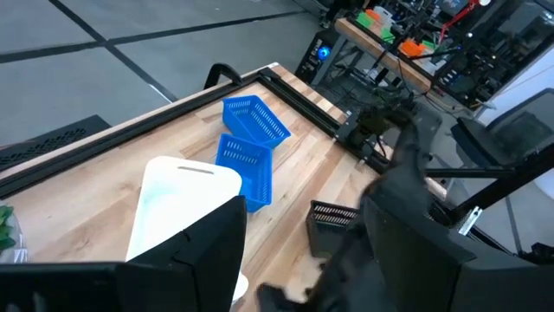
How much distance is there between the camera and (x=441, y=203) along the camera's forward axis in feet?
2.868

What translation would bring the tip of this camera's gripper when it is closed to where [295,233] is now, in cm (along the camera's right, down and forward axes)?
(2.2, 13.4, 46.6)

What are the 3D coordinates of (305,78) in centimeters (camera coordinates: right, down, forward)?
(25.8, -82.0, 286.3)

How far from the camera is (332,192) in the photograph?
0.711 metres

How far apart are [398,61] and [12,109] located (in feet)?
7.312

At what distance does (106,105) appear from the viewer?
1592 millimetres

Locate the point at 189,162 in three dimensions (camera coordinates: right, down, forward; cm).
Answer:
(-13.8, 0.6, 42.5)

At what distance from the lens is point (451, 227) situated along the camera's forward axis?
0.822 meters

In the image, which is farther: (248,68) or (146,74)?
(248,68)

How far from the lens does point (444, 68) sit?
2.114 metres

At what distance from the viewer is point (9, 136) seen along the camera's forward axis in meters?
1.243

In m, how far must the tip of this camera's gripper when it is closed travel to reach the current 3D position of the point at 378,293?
0.216

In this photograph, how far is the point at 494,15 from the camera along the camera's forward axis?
236.9 centimetres

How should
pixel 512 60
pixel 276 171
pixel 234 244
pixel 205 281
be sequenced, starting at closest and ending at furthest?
pixel 205 281 < pixel 234 244 < pixel 276 171 < pixel 512 60

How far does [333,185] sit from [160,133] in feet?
1.428

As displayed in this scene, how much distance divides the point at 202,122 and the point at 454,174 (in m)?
0.688

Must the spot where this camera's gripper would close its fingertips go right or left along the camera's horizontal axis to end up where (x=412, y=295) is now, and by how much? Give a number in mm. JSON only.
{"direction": "right", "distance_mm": 25}

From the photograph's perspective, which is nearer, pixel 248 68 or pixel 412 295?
pixel 412 295

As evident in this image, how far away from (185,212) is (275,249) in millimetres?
187

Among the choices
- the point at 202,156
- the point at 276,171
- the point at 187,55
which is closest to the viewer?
the point at 202,156

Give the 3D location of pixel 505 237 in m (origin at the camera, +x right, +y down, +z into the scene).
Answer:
(2.235, 0.781, 2.739)

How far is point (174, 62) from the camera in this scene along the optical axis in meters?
2.144

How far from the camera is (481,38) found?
2.500 metres

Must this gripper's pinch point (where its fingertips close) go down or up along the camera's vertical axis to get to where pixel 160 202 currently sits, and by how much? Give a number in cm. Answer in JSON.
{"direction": "down", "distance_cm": 4.8}

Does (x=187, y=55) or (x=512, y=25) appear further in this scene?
(x=512, y=25)

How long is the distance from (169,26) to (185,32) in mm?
143

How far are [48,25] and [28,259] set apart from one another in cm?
213.1
